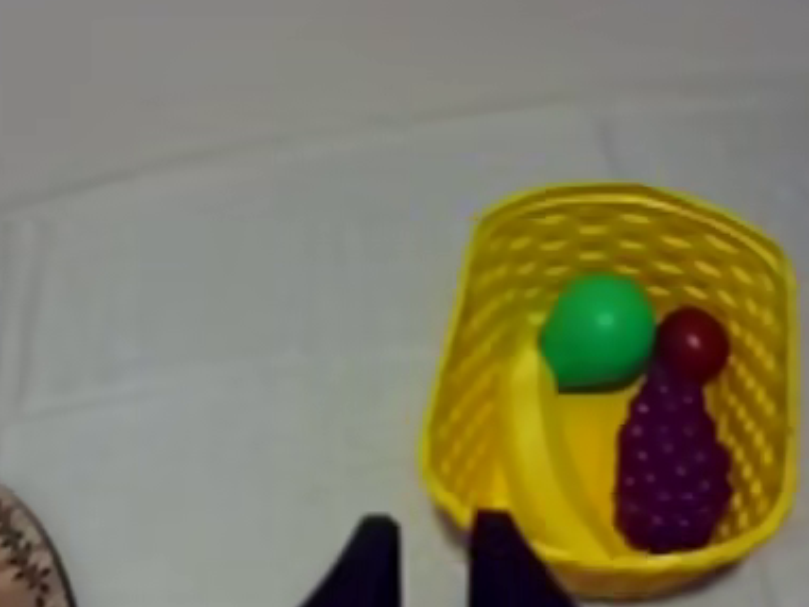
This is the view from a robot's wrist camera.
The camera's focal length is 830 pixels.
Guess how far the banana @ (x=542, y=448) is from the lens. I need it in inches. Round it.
18
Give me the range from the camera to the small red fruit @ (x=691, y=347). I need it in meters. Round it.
0.47
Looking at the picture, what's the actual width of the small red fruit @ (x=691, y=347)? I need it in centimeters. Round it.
4
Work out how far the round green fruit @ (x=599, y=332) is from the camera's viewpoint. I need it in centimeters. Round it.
47
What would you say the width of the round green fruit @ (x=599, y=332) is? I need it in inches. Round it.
3
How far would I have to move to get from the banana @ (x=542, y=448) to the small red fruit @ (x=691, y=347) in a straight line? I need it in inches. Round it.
4
